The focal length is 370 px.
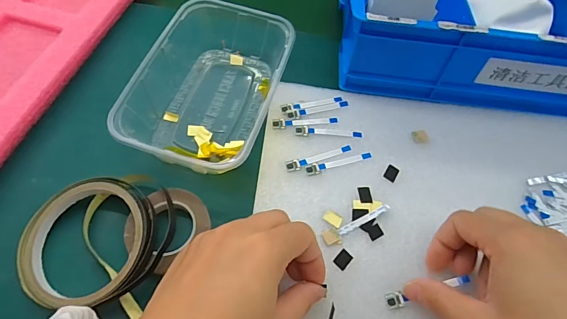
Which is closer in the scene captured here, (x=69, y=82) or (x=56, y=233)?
(x=56, y=233)

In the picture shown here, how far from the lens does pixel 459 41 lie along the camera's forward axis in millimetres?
304

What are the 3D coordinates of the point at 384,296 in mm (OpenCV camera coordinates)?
(72, 97, 271)

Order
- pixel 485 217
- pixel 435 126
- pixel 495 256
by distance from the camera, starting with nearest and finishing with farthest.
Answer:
pixel 495 256 → pixel 485 217 → pixel 435 126

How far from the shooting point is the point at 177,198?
29.3 centimetres

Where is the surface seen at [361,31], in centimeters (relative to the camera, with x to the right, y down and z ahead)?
(6.5, -10.7, 30.4)

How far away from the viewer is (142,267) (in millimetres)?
263

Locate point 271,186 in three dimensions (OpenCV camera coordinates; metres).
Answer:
(-0.010, 0.022, 0.308)

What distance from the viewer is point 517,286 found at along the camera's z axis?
0.681 feet

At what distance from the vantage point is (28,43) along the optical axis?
1.192 feet

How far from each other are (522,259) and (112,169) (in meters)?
0.305

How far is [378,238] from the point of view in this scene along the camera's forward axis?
0.292 meters

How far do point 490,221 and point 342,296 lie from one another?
0.365 feet

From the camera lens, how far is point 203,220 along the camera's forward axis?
0.290 m

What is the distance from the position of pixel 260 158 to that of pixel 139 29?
21.1 cm

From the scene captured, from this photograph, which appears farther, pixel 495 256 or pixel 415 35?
pixel 415 35

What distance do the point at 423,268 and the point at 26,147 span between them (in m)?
0.341

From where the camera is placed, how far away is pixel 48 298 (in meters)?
0.254

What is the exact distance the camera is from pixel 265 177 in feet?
1.023

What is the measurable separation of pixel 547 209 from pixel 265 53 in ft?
0.937

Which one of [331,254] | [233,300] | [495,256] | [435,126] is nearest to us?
[233,300]

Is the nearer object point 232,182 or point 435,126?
point 232,182

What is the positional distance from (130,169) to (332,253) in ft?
0.606
